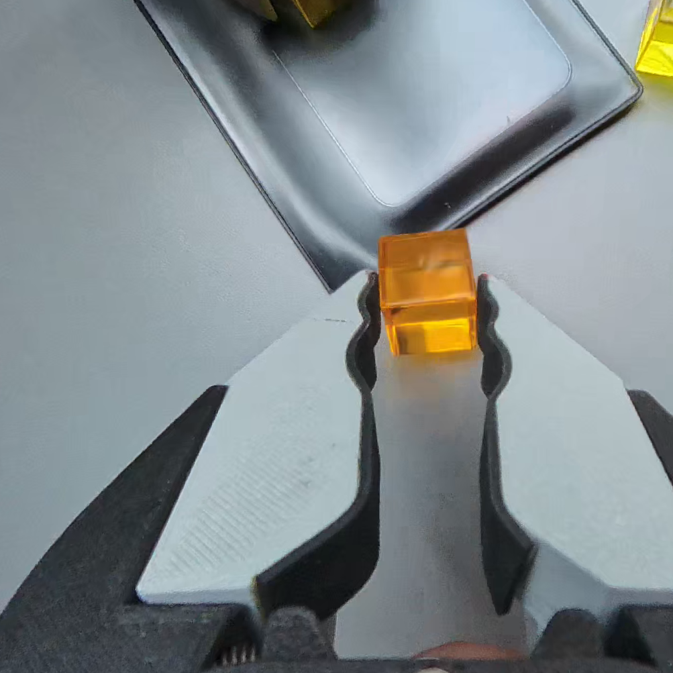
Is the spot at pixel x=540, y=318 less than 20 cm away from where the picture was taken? Yep.
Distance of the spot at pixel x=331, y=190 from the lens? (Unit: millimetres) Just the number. 179
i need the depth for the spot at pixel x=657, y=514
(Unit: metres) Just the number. 0.066
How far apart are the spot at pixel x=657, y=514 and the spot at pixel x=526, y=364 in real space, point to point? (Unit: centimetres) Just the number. 3.6
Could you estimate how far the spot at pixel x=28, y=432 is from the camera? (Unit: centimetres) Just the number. 20.7
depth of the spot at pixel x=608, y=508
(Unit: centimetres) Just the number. 6.8
